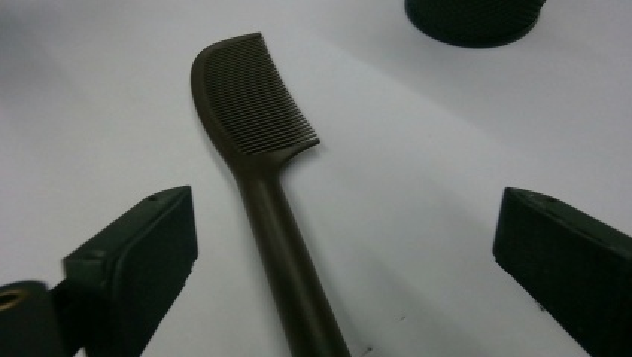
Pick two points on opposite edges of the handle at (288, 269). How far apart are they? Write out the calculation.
Physical span ~ 1.8 cm
Edge pixels: (268, 278), (311, 261)
Apparent span = sqrt((311 - 268)**2 + (278 - 261)**2) = 46 px
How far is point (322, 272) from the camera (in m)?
0.136
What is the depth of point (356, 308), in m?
0.128
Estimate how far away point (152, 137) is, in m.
0.180
